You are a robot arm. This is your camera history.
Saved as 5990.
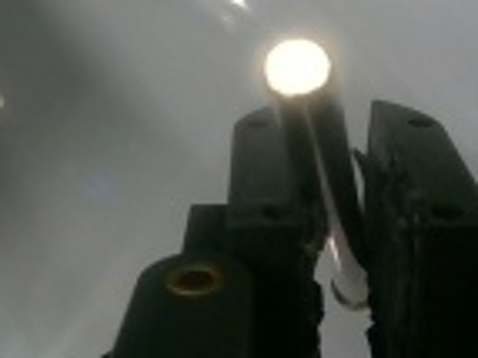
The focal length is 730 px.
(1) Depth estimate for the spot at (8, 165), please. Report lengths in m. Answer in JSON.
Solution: {"result_m": 0.218}
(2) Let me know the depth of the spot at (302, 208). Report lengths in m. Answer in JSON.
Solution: {"result_m": 0.082}
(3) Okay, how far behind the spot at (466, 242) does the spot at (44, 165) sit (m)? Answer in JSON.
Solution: {"result_m": 0.140}
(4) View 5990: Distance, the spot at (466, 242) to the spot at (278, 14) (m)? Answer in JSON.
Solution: {"result_m": 0.153}
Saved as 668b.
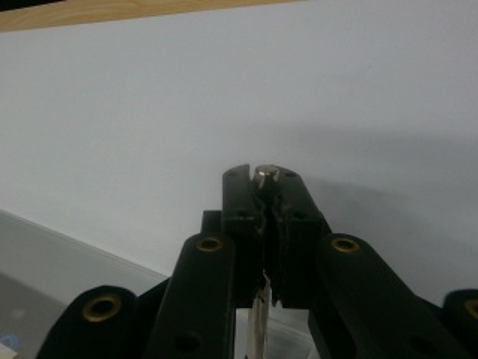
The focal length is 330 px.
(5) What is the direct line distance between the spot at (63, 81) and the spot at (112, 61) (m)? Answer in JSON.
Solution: {"result_m": 0.050}
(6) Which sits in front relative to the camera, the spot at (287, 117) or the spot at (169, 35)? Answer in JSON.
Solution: {"result": "spot at (287, 117)"}
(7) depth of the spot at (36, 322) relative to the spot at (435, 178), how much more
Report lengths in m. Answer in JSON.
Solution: {"result_m": 0.031}
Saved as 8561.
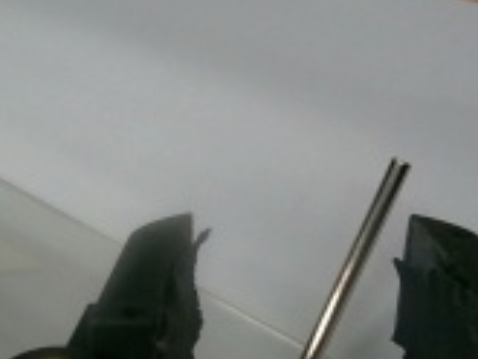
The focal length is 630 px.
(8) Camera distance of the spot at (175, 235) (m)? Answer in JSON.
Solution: {"result_m": 0.097}
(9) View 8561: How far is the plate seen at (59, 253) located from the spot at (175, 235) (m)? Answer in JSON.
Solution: {"result_m": 0.155}
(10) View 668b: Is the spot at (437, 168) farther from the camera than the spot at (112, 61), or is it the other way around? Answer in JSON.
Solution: {"result": "spot at (112, 61)"}
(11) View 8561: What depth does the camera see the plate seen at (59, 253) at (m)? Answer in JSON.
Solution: {"result_m": 0.239}
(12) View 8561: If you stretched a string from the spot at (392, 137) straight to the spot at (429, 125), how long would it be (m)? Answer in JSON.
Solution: {"result_m": 0.015}
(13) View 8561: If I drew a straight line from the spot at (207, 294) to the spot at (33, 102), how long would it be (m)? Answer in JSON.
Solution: {"result_m": 0.139}
